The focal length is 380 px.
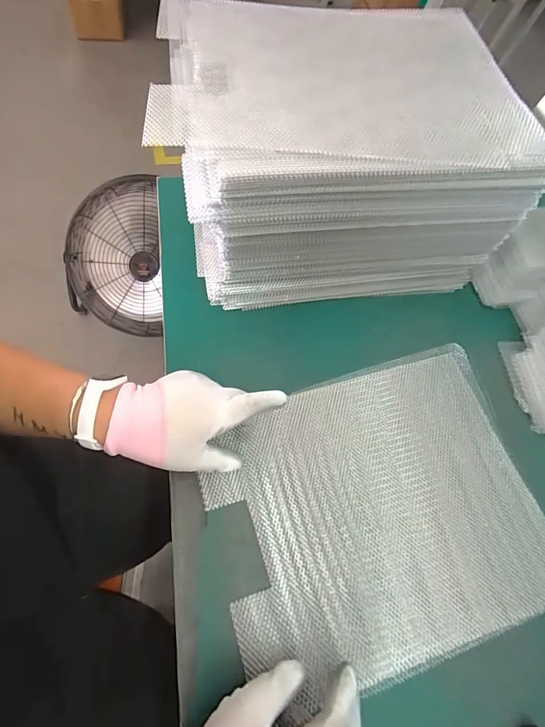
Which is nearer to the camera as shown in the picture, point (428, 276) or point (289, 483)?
point (289, 483)

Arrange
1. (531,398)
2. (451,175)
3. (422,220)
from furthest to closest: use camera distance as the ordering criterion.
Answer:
(531,398) > (422,220) > (451,175)

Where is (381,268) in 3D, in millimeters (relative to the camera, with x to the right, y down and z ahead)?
(130, -119, 471)

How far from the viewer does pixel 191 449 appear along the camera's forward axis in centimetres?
34.5

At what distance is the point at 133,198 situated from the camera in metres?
0.912

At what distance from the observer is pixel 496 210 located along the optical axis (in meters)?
0.407

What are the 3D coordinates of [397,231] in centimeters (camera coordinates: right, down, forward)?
(13.0, -14.2, 40.8)

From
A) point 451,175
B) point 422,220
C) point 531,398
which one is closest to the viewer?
point 451,175

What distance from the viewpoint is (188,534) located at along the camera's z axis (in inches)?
14.76

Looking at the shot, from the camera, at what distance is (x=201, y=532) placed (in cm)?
37.8

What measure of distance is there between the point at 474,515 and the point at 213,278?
36.5 centimetres

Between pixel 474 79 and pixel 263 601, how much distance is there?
577mm

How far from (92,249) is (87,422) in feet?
2.518

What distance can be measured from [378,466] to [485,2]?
7.011 ft

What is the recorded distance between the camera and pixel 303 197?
334mm

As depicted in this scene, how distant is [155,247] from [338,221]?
71.1cm

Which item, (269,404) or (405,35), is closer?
(269,404)

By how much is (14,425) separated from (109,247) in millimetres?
740

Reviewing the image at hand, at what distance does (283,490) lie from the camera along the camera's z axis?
40.4 cm

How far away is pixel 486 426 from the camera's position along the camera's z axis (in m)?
0.454

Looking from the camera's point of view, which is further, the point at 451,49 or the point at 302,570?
the point at 451,49

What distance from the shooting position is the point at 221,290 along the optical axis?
0.446 m

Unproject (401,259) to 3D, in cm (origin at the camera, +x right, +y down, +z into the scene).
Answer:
(14.9, -12.6, 46.1)
